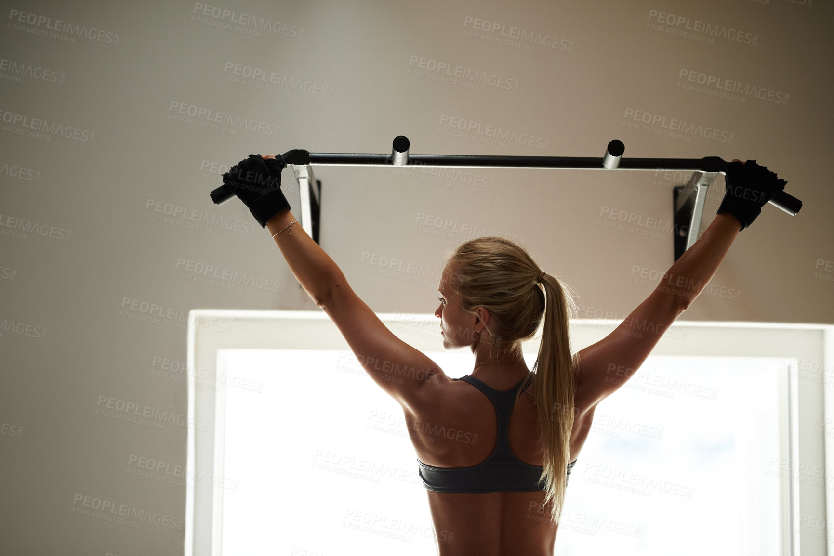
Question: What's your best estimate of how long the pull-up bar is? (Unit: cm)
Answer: 117 cm

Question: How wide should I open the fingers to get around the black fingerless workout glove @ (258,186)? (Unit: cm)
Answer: 10 cm

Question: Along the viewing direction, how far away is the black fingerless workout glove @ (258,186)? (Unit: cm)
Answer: 150 cm

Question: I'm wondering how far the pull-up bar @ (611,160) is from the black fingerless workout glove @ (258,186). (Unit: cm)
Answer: 69 cm

